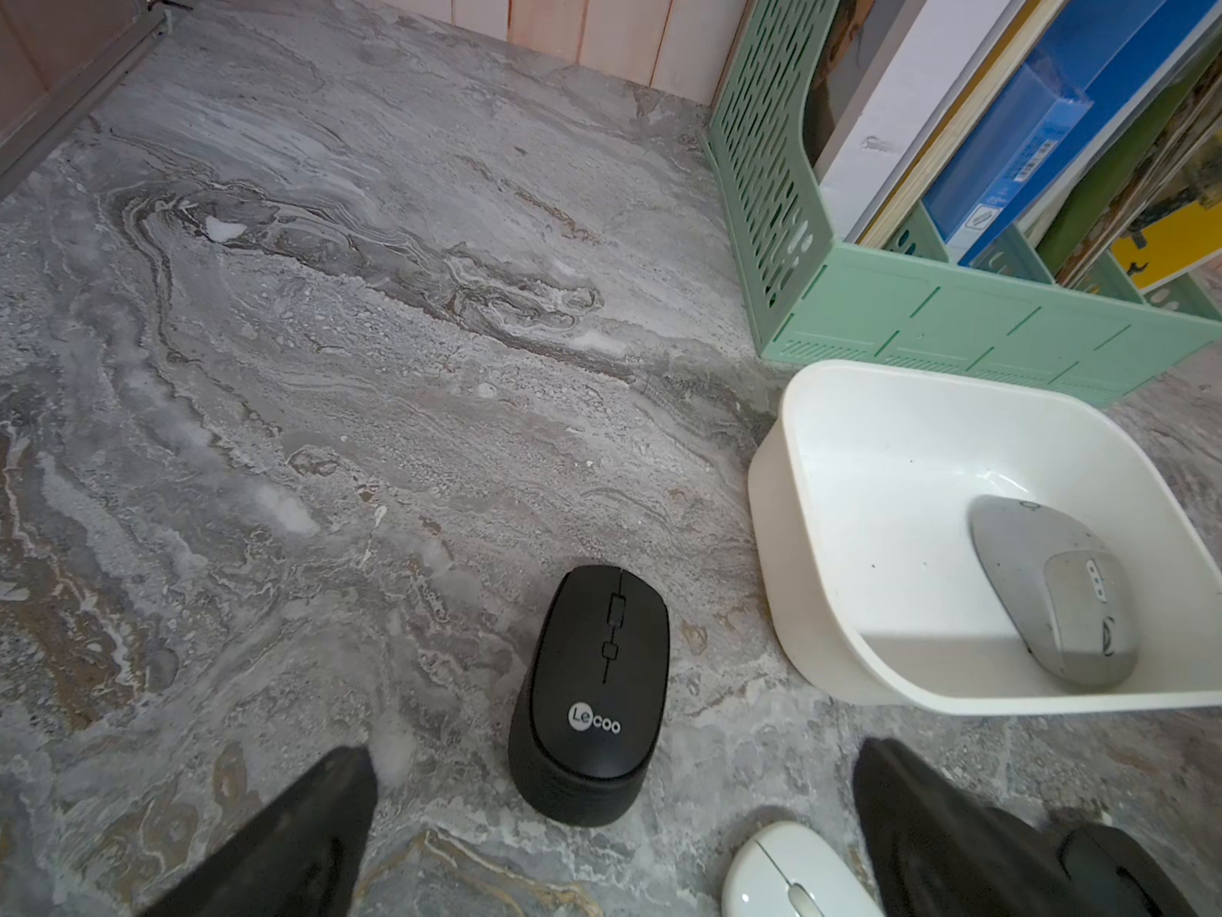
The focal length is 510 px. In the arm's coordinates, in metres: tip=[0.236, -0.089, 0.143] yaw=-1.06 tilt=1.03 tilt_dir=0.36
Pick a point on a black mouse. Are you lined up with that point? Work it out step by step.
Black mouse: pixel (593, 692)
Where the gripper would land if it went straight down: (542, 780)
Offset right in the picture ≈ 0.017 m
Offset up in the picture ≈ 0.027 m
Picture right, in the arm's axes = (cos(yaw), sin(yaw)) = (cos(-1.06), sin(-1.06)) = (0.489, -0.872)
Picture up, in the arm's axes = (-sin(yaw), cos(yaw)) = (0.872, 0.489)
Move = offset right · picture right + offset up · picture up = 0.017 · (0.489, -0.872) + 0.027 · (0.872, 0.489) = (0.032, -0.002) m
Goal = tip + move = (0.236, -0.089) + (0.032, -0.002) = (0.268, -0.091) m
Length of the move = √(0.032² + (-0.002)²) = 0.032 m
Lined up (within 0.02 m)? 0.032 ≥ 0.02, so no
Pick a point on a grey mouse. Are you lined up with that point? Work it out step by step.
Grey mouse: pixel (1057, 575)
Where the gripper would land if it went straight down: (542, 780)
Offset right in the picture ≈ 0.268 m
Offset up in the picture ≈ 0.091 m
Picture right, in the arm's axes = (cos(yaw), sin(yaw)) = (cos(-1.06), sin(-1.06)) = (0.489, -0.872)
Picture up, in the arm's axes = (-sin(yaw), cos(yaw)) = (0.872, 0.489)
Move = offset right · picture right + offset up · picture up = 0.268 · (0.489, -0.872) + 0.091 · (0.872, 0.489) = (0.210, -0.189) m
Goal = tip + move = (0.236, -0.089) + (0.210, -0.189) = (0.446, -0.278) m
Length of the move = √(0.210² + (-0.189)²) = 0.283 m
Lined up (within 0.02 m)? 0.283 ≥ 0.02, so no
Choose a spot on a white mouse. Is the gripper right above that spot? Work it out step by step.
White mouse: pixel (787, 876)
Where the gripper would land if it went straight down: (542, 780)
Offset right in the picture ≈ 0.097 m
Offset up in the picture ≈ -0.029 m
Picture right, in the arm's axes = (cos(yaw), sin(yaw)) = (cos(-1.06), sin(-1.06)) = (0.489, -0.872)
Picture up, in the arm's axes = (-sin(yaw), cos(yaw)) = (0.872, 0.489)
Move = offset right · picture right + offset up · picture up = 0.097 · (0.489, -0.872) + (-0.029) · (0.872, 0.489) = (0.022, -0.099) m
Goal = tip + move = (0.236, -0.089) + (0.022, -0.099) = (0.258, -0.188) m
Length of the move = √(0.022² + (-0.099)²) = 0.101 m
Lined up (within 0.02 m)? 0.101 ≥ 0.02, so no
